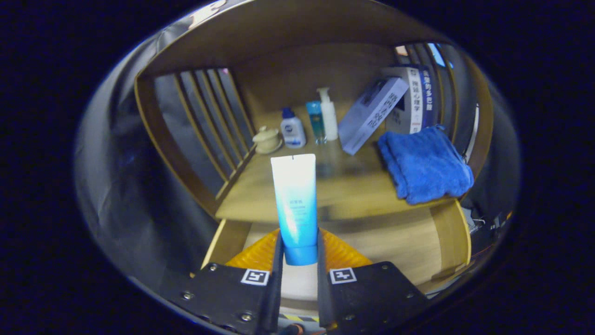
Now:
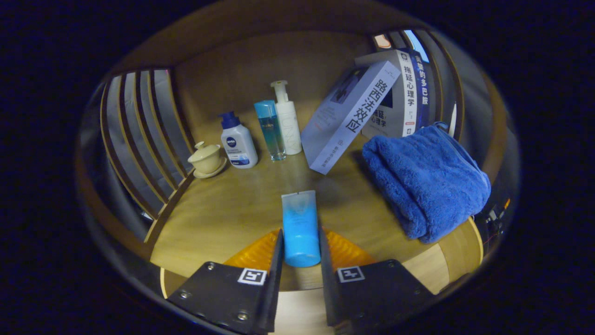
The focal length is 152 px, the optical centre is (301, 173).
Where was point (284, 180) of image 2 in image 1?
[323, 158]
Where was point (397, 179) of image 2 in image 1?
[394, 159]
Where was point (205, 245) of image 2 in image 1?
[268, 193]
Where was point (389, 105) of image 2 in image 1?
[402, 109]
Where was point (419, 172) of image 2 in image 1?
[406, 156]
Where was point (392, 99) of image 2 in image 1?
[404, 105]
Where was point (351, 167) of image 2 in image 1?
[371, 151]
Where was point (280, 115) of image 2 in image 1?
[324, 111]
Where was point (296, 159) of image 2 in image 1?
[334, 143]
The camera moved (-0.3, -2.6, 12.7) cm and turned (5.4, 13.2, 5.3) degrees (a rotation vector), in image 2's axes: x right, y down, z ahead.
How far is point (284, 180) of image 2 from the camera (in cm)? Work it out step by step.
Match in image 1: (323, 158)
Lens distortion: small
Corrected for the turn = (323, 158) rotated by (-5.4, -13.2, -5.3) degrees = (287, 172)
Disparity in y = 172 − 180 = -8 px, too small to triangulate
Depth ≈ 25.8 cm
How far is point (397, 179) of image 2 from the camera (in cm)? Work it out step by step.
Match in image 1: (394, 159)
Lens distortion: too large to triangulate
Depth ≈ 15.3 cm
